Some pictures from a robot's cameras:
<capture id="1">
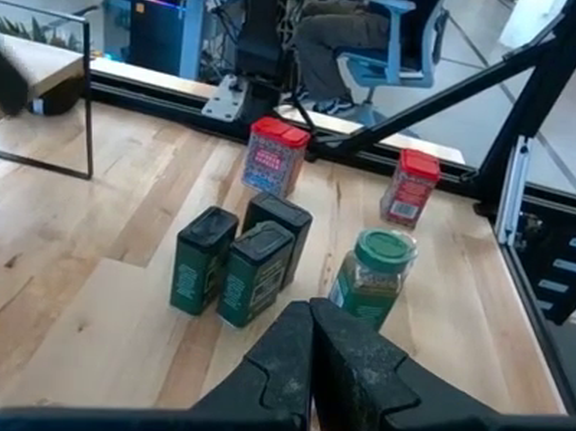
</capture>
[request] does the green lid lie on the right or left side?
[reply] right
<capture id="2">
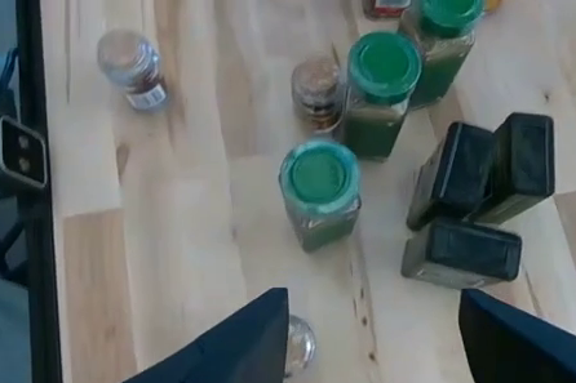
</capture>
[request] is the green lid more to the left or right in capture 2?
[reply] right
